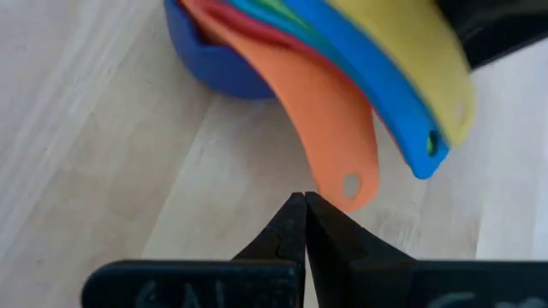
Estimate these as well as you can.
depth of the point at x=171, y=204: 13 cm
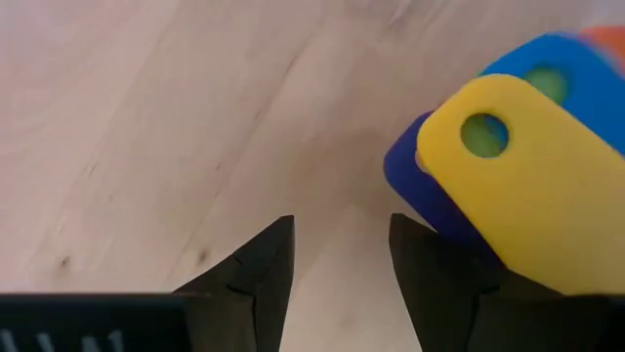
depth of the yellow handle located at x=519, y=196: 6 cm
